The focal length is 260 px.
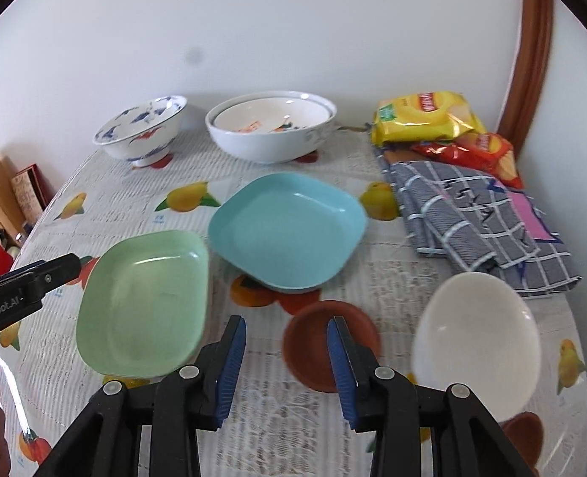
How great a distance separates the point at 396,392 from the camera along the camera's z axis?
0.064m

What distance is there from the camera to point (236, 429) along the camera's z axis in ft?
0.503

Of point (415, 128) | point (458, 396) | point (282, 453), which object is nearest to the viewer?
point (458, 396)

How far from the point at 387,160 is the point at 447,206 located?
164 millimetres

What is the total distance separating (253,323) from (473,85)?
60.2 centimetres

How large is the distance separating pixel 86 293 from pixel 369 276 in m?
0.283

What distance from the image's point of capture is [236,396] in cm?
17.2

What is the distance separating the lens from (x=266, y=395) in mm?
173

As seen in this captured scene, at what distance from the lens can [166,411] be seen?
0.053 metres

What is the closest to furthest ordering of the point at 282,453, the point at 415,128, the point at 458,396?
the point at 458,396 → the point at 282,453 → the point at 415,128

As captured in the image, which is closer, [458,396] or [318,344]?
[458,396]

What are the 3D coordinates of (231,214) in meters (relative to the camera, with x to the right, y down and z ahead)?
(-0.067, -0.026, 0.279)

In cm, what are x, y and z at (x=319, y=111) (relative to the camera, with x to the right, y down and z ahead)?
(4.4, -20.8, 38.9)

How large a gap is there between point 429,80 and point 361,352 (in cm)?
53.6

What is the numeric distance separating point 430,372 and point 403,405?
9.8 centimetres

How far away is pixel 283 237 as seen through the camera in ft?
0.888

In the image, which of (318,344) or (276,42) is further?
(276,42)

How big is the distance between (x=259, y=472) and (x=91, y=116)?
713mm

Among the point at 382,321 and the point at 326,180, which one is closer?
the point at 382,321

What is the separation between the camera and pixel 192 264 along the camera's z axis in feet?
0.759

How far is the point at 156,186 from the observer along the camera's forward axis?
347 millimetres

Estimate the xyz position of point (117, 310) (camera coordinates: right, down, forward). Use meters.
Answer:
(-0.175, 0.068, 0.210)

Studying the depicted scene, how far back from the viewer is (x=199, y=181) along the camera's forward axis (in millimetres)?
345
